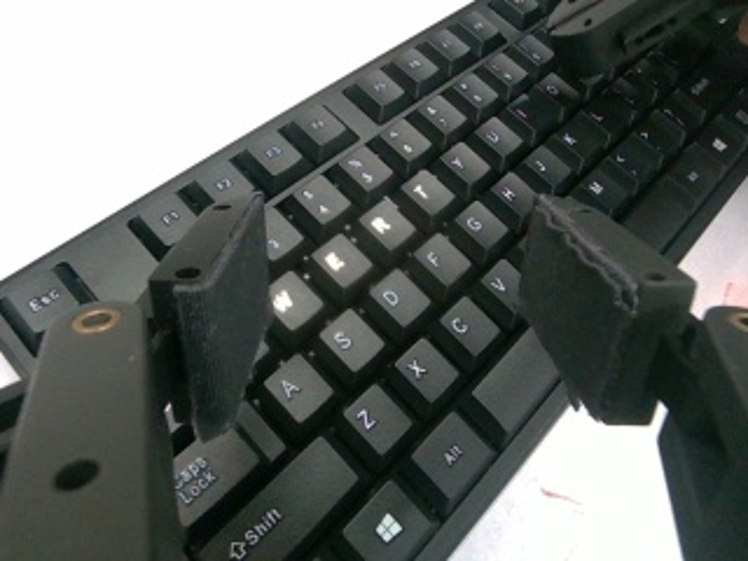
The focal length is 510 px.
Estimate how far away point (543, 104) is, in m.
0.186
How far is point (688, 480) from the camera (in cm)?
6.7
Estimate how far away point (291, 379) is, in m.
0.128
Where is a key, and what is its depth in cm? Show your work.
Location: (375, 421)
Endpoints: (352, 405), (399, 451)
Apparent size = √((399 - 352)² + (451 - 405)²) = 66 px
Actual size ≈ 1.6 cm
Distance from the camera = focal length × actual size / apparent size = 510 × 1.6 / 66 = 12.4 cm
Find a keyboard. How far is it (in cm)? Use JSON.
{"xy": [405, 405], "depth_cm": 13.3}
